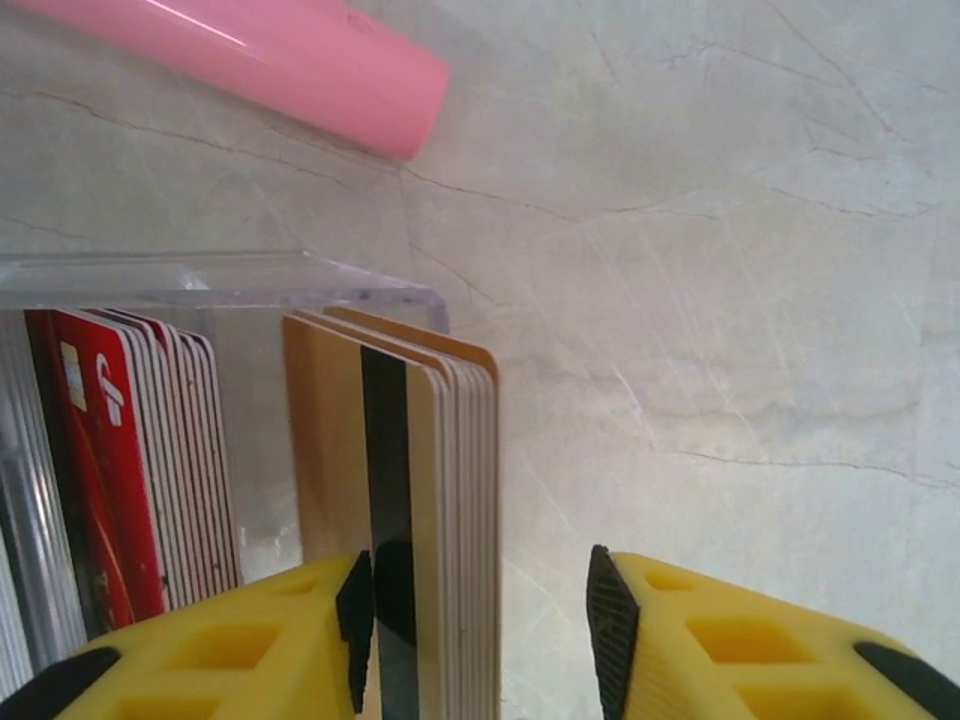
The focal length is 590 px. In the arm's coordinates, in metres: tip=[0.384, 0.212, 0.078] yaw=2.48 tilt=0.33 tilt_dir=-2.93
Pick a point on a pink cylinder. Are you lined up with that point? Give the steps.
Pink cylinder: at (254, 60)
Going straight down, the gripper lands at: (482, 584)
Gap right in the image ≈ -0.032 m
Gap up in the image ≈ 0.087 m
Image right, in the arm's axes = (cos(yaw), sin(yaw)) = (cos(2.48), sin(2.48)) = (-0.789, 0.614)
Image up, in the arm's axes = (-sin(yaw), cos(yaw)) = (-0.614, -0.789)
Move = gap right × image right + gap up × image up = -0.032 × (-0.789, 0.614) + 0.087 × (-0.614, -0.789) = (-0.028, -0.088) m
Goal = tip + move = (0.384, 0.212) + (-0.028, -0.088) = (0.356, 0.124) m
Length of the move = √((-0.028)² + (-0.088)²) = 0.092 m
Lined up (within 0.02 m)? 0.092 ≥ 0.02, so no
